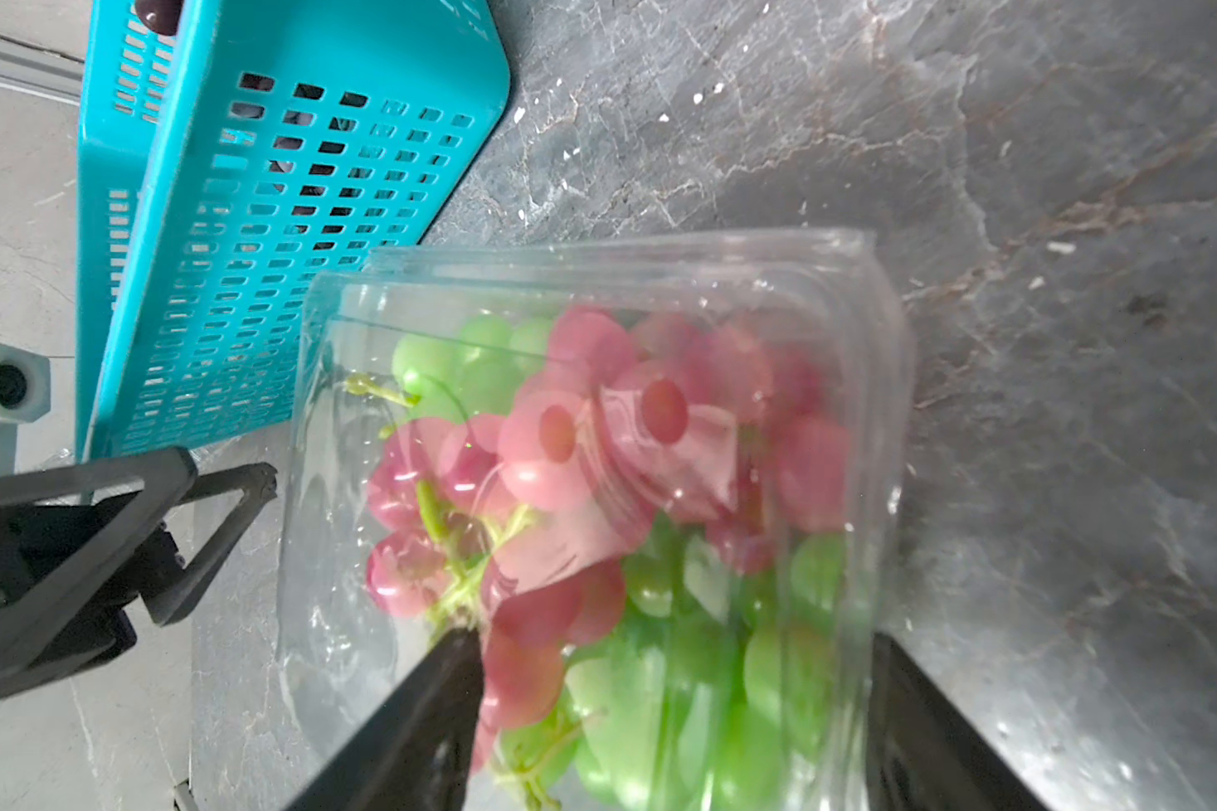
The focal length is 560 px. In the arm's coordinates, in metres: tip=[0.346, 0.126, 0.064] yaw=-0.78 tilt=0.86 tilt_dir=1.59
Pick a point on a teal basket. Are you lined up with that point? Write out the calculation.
Teal basket: at (282, 136)
Where the gripper would land, going straight down: (679, 657)
Offset right in the image ~ -0.141 m
Offset up in the image ~ 0.117 m
Image right, in the arm's axes = (cos(yaw), sin(yaw)) = (cos(-0.78), sin(-0.78)) = (0.711, -0.703)
Image up, in the arm's axes = (-sin(yaw), cos(yaw)) = (0.703, 0.711)
Move = offset right * image right + offset up * image up = -0.141 * (0.711, -0.703) + 0.117 * (0.703, 0.711) = (-0.018, 0.182) m
Goal = tip + move = (0.346, 0.126) + (-0.018, 0.182) = (0.328, 0.308) m
Length of the move = sqrt((-0.018)**2 + 0.182**2) = 0.183 m
Lined up (within 0.02 m)? 0.183 >= 0.02, so no
